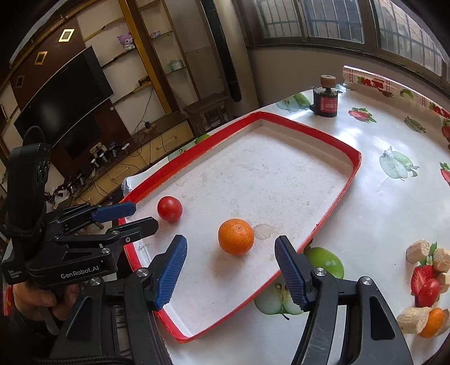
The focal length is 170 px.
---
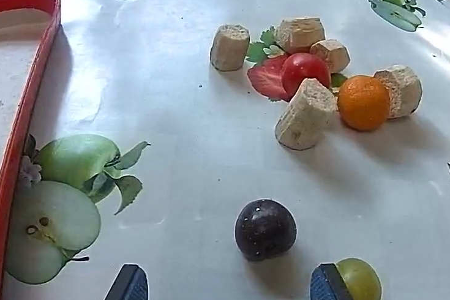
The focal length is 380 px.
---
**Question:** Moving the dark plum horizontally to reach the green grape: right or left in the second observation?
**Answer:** Right

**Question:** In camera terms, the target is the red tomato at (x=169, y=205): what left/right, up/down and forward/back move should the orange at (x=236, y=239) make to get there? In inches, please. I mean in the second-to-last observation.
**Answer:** Left: 3.0 inches; up: 1.0 inches; forward: 1.8 inches

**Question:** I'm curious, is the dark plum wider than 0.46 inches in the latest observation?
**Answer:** Yes

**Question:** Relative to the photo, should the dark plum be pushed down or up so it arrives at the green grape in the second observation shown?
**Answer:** Down

